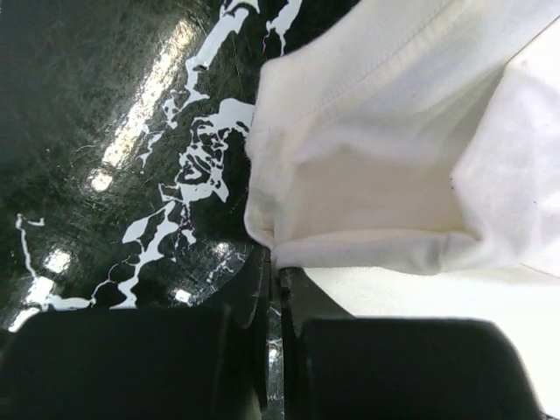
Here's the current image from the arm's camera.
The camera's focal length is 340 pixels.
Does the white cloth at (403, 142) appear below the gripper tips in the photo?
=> no
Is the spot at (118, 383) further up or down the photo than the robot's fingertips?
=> down
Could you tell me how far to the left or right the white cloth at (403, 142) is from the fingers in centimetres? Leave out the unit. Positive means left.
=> -5
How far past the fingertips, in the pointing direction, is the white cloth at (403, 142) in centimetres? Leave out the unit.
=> 3
